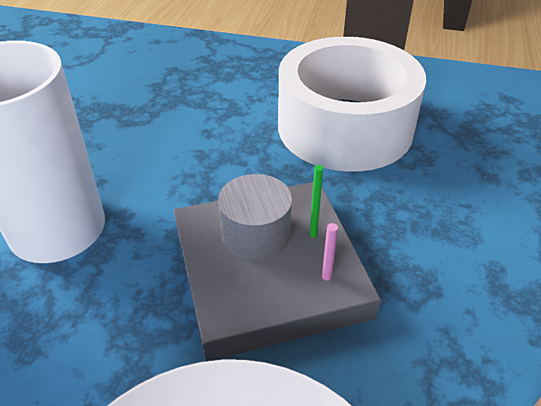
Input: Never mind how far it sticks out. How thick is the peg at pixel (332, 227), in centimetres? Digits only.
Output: 0.5
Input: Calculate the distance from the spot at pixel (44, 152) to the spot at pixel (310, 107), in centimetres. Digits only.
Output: 16.5
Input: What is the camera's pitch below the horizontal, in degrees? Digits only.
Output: 44
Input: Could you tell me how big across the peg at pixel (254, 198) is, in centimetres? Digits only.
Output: 4.0
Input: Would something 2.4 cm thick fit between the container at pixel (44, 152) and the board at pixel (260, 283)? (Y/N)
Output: Y
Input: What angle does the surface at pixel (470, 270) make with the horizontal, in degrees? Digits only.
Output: 0
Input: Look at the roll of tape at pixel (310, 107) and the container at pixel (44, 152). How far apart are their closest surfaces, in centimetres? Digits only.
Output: 13.5
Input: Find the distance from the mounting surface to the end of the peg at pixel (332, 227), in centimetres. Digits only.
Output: 3.9
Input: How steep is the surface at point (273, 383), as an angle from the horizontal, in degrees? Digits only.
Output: 80
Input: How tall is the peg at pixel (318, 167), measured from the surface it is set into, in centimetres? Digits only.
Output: 5.0
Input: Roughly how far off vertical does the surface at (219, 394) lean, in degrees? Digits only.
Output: 21
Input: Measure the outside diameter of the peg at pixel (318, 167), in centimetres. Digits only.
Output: 0.5
